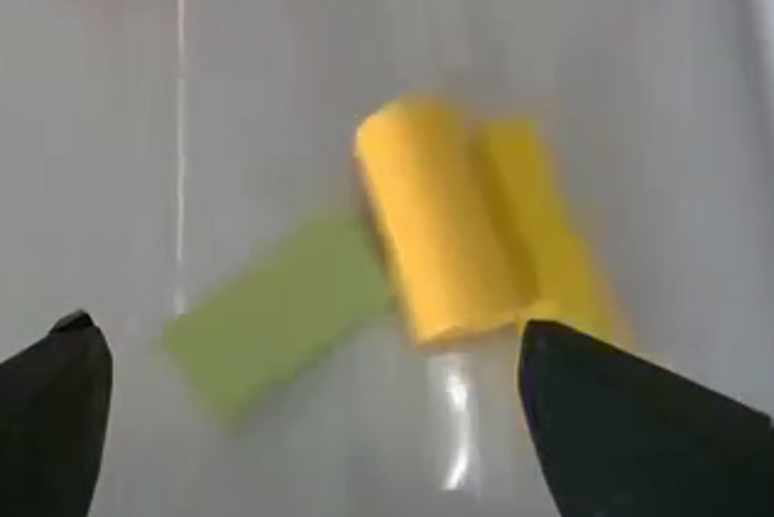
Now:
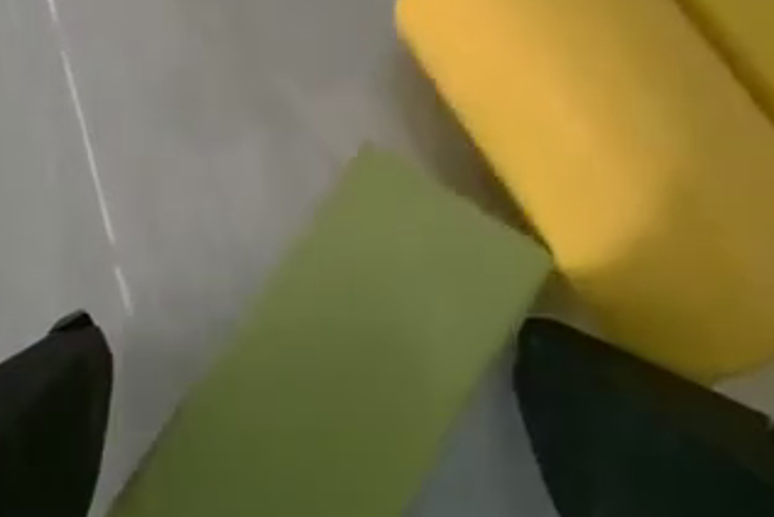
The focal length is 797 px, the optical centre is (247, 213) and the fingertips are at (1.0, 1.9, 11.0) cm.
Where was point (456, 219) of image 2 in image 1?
[346, 251]
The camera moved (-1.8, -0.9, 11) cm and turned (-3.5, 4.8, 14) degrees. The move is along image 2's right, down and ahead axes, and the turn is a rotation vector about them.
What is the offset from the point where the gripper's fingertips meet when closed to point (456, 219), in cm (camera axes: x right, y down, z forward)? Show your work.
Same point in image 1: (346, 251)
Lens distortion: small
Without the rotation = (346, 251) rotated by (3.5, -4.8, -14) degrees = (280, 186)
Parallax in x = 280 − 456 = -176 px
Pixels from centre = 280 − 247 = 33 px
Depth = (focal length × move right − pixels from centre × move ahead) ÷ parallax = (797 × (-1.8) − 33 × 11) ÷ (-176) = (-1434.6 − 363) ÷ (-176) = -1797.6 ÷ (-176) = 10.2 cm
Right of the camera = (x − centre x) × depth ÷ focal length = (456 − 247) × 10.2 ÷ 797 = 2.7 cm
Down from the camera = (y − centre y) × depth ÷ focal length = (219 − 213) × 10.2 ÷ 797 = 0.1 cm
Offset = (right, down, depth) − fingertips = (2.7, 0.1, 10.2) − (1.0, 1.9, 11.0) = (1.7, -1.8, -0.8) cm
Between the fingers? no
